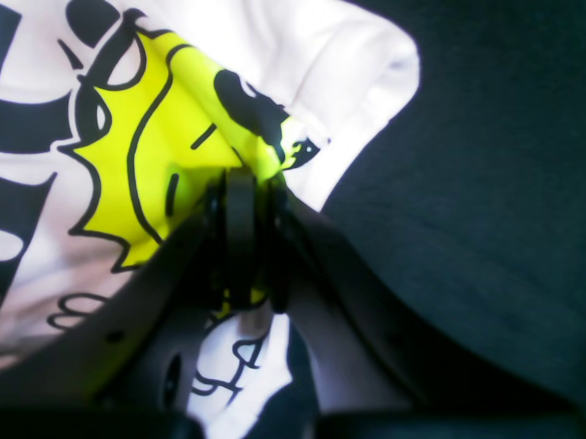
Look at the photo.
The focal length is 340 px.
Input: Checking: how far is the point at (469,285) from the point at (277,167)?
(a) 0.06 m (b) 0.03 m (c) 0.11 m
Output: c
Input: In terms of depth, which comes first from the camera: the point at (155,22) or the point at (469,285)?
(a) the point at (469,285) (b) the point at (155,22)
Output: b
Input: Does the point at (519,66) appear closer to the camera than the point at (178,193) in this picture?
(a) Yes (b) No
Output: b
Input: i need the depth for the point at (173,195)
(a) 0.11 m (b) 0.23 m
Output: a
